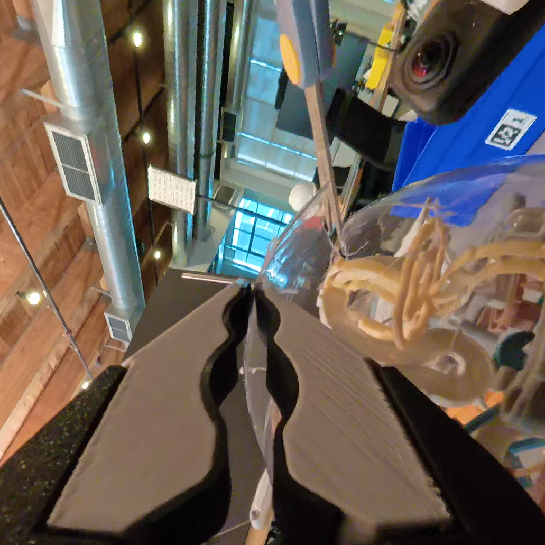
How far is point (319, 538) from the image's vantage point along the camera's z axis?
66 millimetres

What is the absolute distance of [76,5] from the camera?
272.2 centimetres

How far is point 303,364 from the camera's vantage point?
9.5cm

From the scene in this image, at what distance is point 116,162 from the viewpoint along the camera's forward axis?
147.59 inches

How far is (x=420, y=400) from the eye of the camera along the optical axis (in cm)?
8.5

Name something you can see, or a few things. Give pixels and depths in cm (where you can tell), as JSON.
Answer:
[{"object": "clear plastic bag", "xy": [394, 226]}, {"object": "metal duct", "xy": [86, 94], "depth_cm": 308.0}]

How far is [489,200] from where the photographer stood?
150 mm
